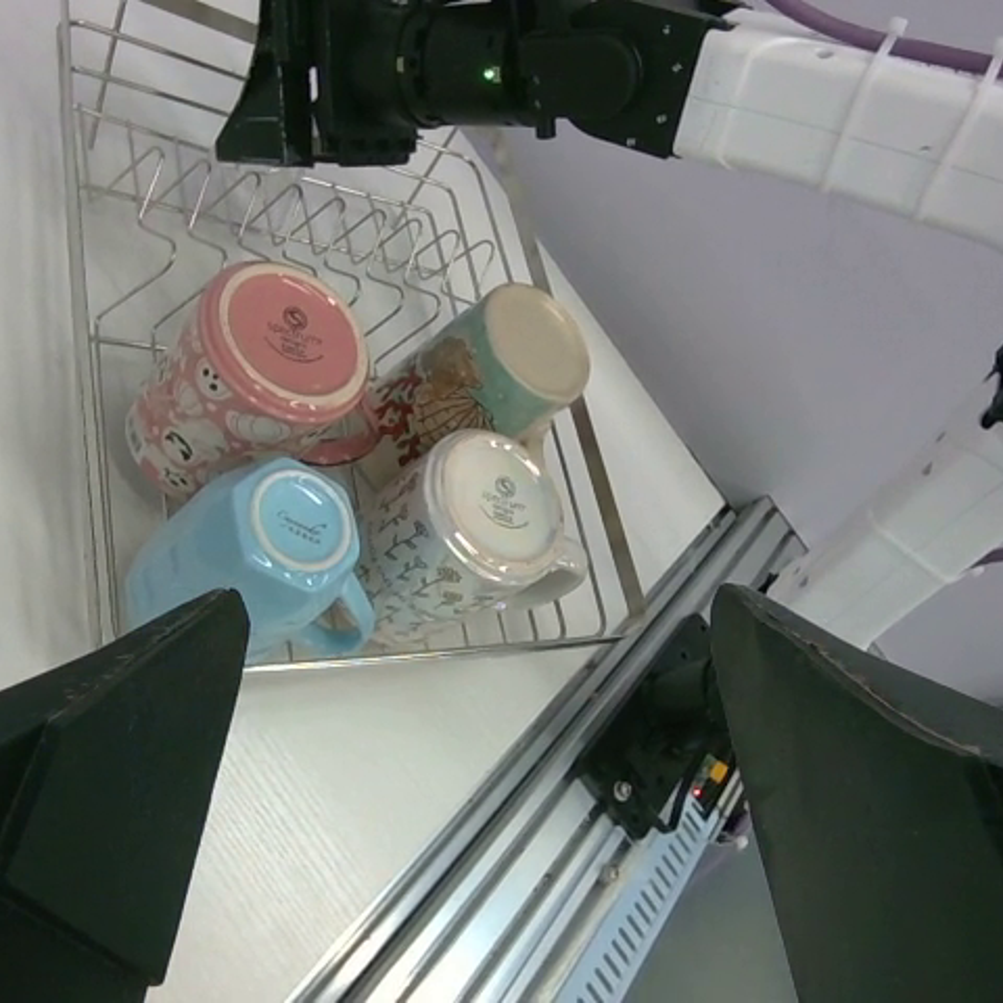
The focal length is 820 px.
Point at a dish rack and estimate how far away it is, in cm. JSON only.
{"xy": [410, 241], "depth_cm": 67.4}
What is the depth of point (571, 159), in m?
0.799
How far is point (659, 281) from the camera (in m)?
0.800
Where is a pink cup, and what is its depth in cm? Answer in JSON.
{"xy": [266, 366], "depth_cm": 36.1}
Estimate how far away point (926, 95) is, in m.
0.303
